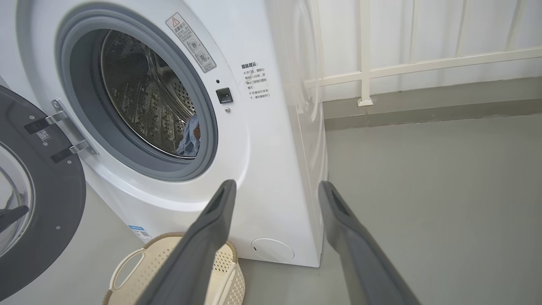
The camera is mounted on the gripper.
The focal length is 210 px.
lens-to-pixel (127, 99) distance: 545 mm
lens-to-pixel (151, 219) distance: 562 mm
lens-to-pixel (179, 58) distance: 298 mm
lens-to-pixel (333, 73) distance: 1051 mm
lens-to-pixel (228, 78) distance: 300 mm
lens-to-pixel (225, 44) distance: 258 mm
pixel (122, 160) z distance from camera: 469 mm
